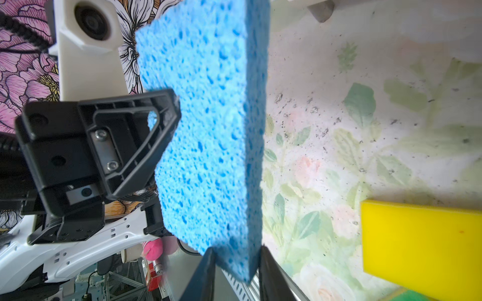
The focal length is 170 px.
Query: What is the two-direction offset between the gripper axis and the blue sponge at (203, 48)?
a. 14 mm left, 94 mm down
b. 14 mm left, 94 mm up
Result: b
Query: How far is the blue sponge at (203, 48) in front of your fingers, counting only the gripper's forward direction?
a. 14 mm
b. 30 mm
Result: a
